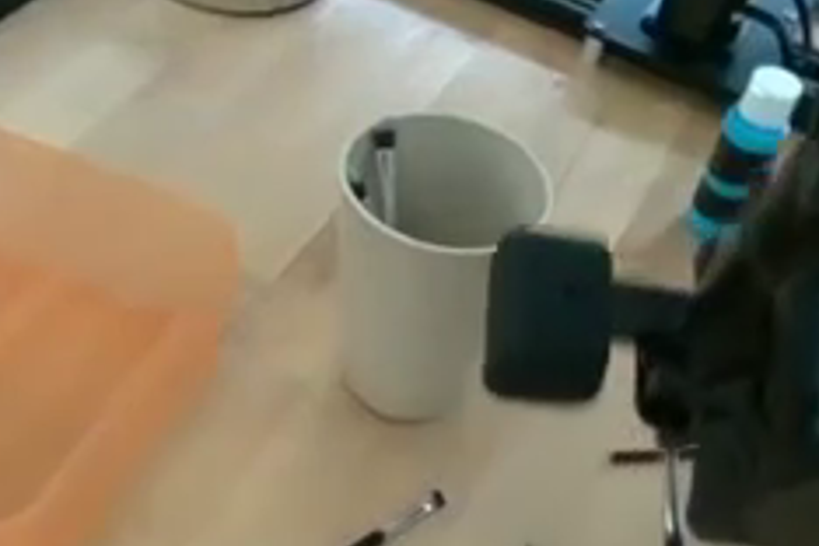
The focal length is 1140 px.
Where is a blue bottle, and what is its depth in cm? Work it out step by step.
Position in the image: (757, 124)
Endpoints: (702, 246), (783, 68)
Apparent span = √((783 - 702)² + (246 - 68)²) = 196 px
True span ≈ 10.6 cm
Distance from the camera = focal length × true span / apparent span = 1140 × 10.6 / 196 = 61.7 cm
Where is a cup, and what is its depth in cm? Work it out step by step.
Position in the image: (467, 176)
Endpoints: (350, 389), (475, 123)
Apparent span = √((475 - 350)² + (389 - 123)²) = 294 px
True span ≈ 13.0 cm
Distance from the camera = focal length × true span / apparent span = 1140 × 13.0 / 294 = 50.4 cm
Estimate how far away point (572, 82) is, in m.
0.727
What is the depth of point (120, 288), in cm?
54.3
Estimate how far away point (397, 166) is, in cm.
47.8
